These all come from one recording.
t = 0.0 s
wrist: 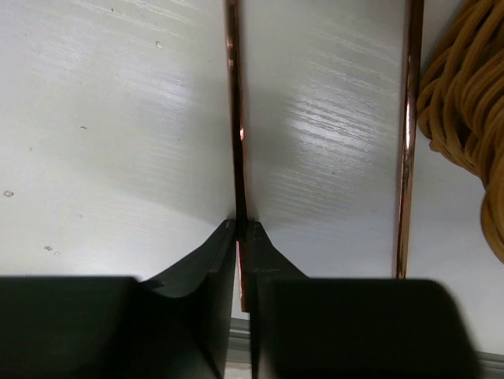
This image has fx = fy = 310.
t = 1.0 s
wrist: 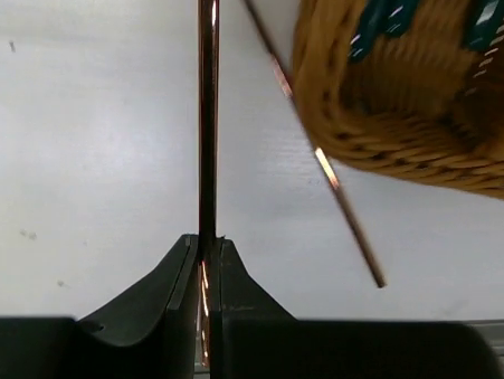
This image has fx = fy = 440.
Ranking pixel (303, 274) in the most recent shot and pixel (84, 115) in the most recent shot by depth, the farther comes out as pixel (303, 274) in the most recent shot.
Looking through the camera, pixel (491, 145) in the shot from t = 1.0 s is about 0.205 m away.
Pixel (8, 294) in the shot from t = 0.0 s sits 0.033 m from the camera.
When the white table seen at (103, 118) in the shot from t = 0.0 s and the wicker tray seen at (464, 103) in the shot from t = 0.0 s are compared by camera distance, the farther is the white table.
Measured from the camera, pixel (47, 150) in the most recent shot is 0.224 m away.
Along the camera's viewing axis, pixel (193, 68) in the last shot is 0.218 m out.
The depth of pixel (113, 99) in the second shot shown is 0.218 m.
